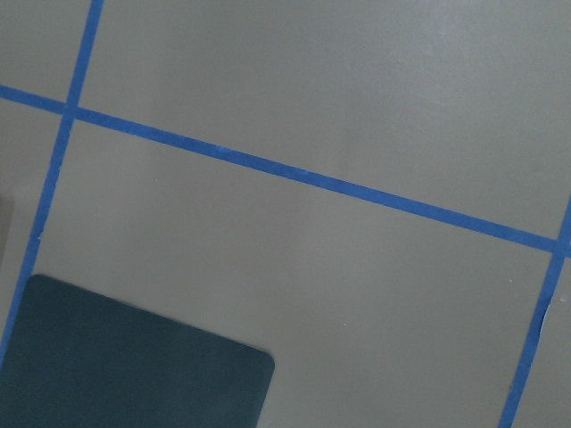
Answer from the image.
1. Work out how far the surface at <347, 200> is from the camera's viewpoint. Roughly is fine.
Roughly 32 cm.
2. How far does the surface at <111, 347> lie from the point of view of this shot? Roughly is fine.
Roughly 33 cm.
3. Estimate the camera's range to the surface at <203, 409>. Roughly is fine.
Roughly 32 cm.
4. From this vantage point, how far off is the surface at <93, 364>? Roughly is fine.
Roughly 33 cm.
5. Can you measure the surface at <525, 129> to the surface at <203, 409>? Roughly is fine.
Roughly 33 cm.
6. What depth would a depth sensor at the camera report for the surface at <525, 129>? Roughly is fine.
Roughly 31 cm.
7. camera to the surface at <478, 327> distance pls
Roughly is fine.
Roughly 31 cm.
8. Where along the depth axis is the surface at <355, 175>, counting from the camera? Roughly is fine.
Roughly 32 cm.
